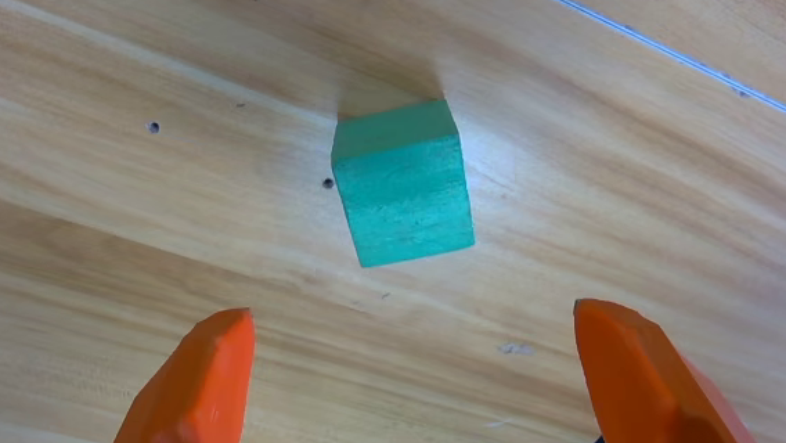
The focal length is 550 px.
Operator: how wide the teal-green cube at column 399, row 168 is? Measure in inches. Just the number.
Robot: 1.5
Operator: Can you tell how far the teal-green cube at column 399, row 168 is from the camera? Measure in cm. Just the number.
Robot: 16.8
